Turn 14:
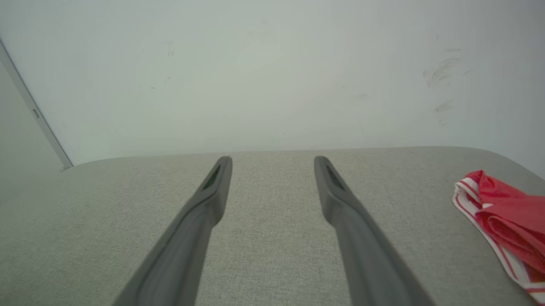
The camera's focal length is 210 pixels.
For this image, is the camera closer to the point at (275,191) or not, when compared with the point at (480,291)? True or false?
false

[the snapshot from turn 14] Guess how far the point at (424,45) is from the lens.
49.3 centimetres

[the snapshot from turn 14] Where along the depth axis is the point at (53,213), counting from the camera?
36.1 centimetres

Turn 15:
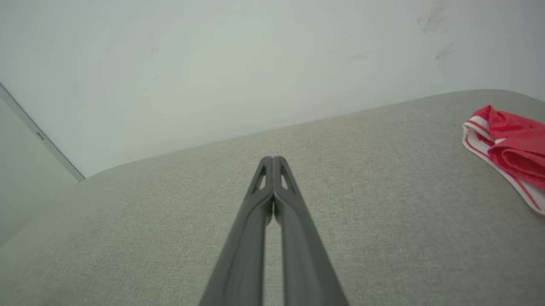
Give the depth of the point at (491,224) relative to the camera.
16.7 centimetres

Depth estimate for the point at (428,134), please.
28.8 centimetres

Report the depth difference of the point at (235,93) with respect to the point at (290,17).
12.8 centimetres

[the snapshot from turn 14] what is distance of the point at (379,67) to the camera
53.6 centimetres

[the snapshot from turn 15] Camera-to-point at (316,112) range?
64.4 centimetres

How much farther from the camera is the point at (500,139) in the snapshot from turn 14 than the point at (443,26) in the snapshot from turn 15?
7.4 centimetres

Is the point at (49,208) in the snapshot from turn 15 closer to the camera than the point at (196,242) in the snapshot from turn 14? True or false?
false

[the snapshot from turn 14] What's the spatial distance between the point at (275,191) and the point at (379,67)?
44.3 centimetres

